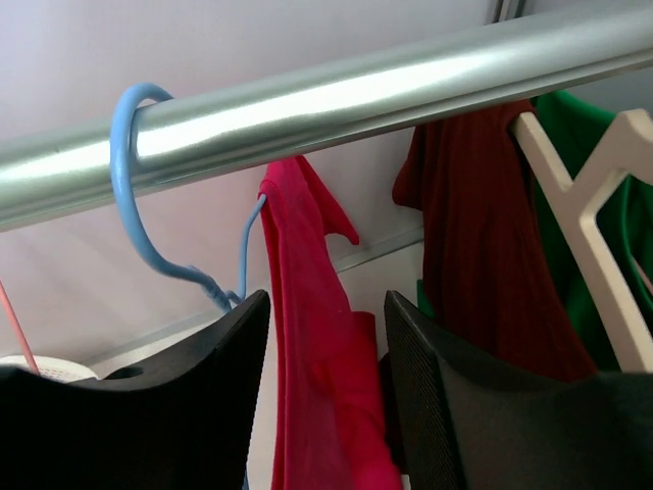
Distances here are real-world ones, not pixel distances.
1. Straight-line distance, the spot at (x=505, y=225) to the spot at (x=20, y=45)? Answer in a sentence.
Measured in 3D, the distance from the spot at (x=505, y=225) to the spot at (x=20, y=45) is 373 mm.
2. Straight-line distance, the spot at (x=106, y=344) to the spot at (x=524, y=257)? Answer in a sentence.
Measured in 3D, the distance from the spot at (x=106, y=344) to the spot at (x=524, y=257) is 641 mm.
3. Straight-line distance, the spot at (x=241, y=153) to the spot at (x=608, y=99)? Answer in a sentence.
Measured in 3D, the distance from the spot at (x=241, y=153) to the spot at (x=608, y=99) is 386 mm.
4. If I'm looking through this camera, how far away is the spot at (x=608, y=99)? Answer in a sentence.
Measured from the camera, the spot at (x=608, y=99) is 351 mm away.
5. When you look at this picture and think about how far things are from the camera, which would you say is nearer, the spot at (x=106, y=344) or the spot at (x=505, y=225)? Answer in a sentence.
In this photo, of the spot at (x=106, y=344) and the spot at (x=505, y=225), the one closer to the camera is the spot at (x=505, y=225).
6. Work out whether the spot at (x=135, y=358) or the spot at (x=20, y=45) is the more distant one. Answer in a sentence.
Seen from the camera, of the spot at (x=135, y=358) and the spot at (x=20, y=45) the further one is the spot at (x=135, y=358).
